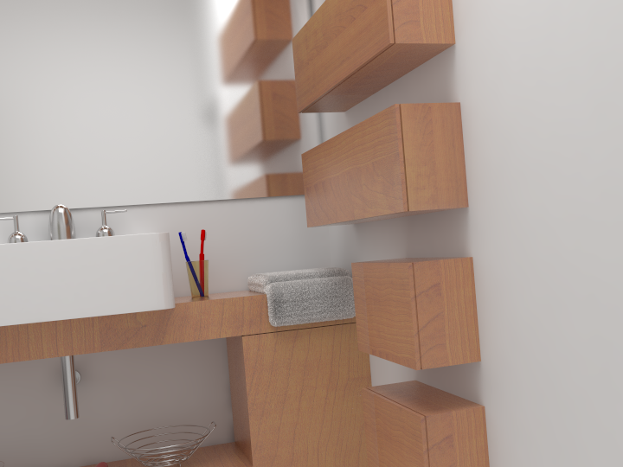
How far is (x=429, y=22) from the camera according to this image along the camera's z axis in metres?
1.76

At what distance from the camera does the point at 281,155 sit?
2.85 meters

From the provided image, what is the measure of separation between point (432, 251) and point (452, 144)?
0.34m

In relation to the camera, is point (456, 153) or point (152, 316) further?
point (152, 316)

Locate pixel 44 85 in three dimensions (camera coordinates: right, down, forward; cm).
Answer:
(-89, -50, 265)

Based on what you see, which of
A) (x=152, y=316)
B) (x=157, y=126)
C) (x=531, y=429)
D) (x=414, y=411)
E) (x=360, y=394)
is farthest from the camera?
(x=157, y=126)

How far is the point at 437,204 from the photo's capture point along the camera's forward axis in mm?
1749

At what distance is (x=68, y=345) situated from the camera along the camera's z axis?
231 cm

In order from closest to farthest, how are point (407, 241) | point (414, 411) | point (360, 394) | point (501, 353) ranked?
point (501, 353) < point (414, 411) < point (407, 241) < point (360, 394)

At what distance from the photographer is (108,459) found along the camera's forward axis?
2.66 m

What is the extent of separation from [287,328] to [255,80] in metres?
0.94

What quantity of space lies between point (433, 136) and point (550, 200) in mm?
393

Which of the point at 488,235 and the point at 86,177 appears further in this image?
the point at 86,177

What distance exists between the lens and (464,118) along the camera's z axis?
69.3 inches

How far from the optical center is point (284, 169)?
285 centimetres

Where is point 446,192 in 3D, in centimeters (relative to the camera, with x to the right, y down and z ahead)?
(31, -9, 176)

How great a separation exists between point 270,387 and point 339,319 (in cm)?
31

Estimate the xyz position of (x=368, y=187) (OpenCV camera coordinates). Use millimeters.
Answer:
(144, -118, 1946)

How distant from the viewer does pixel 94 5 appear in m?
2.70

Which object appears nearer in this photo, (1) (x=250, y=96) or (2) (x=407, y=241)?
(2) (x=407, y=241)

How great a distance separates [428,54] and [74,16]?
4.57ft

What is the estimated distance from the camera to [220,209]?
9.17 ft

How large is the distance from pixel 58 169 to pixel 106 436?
3.03 feet
